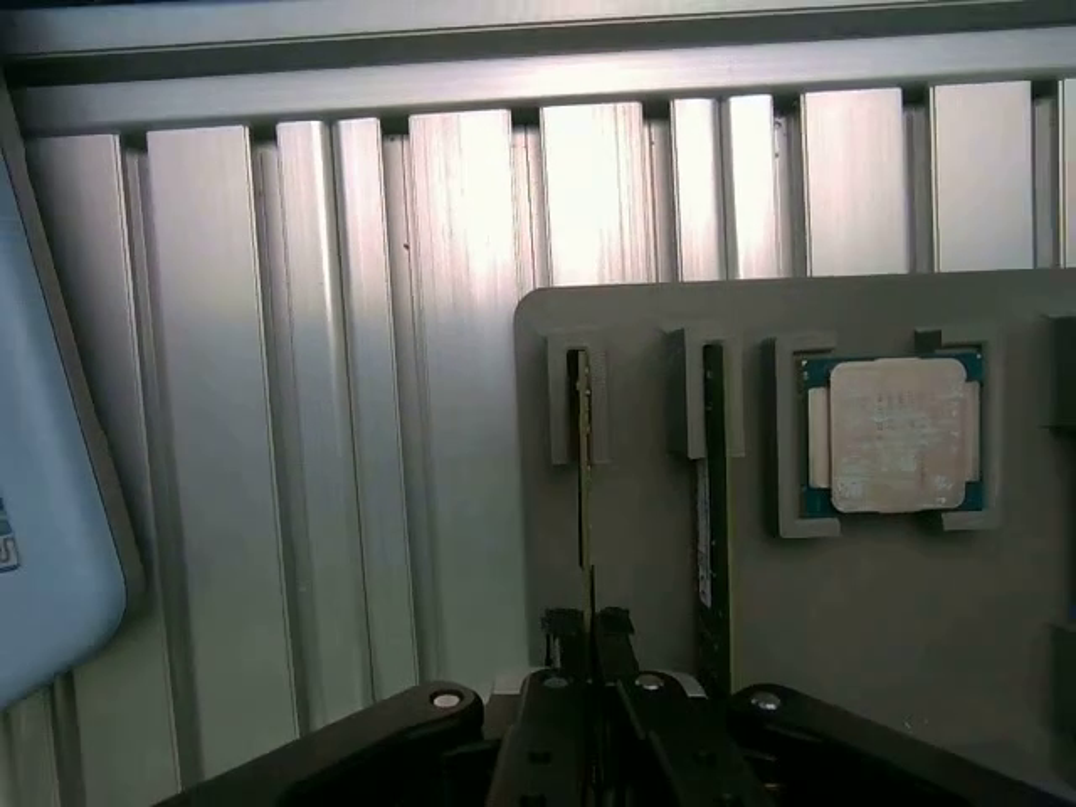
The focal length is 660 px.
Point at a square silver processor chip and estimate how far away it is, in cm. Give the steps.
Location: (901, 412)
Edges: (902, 358), (902, 511)
Size in pixels = 511 - 358 = 153 px
Physical size ~ 4.4 cm
Depth = focal length * physical size / size in pixels = 660 * 4.4 / 153 = 19.0 cm
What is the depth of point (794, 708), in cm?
9.6
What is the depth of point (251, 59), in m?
0.199
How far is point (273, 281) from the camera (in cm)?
20.3
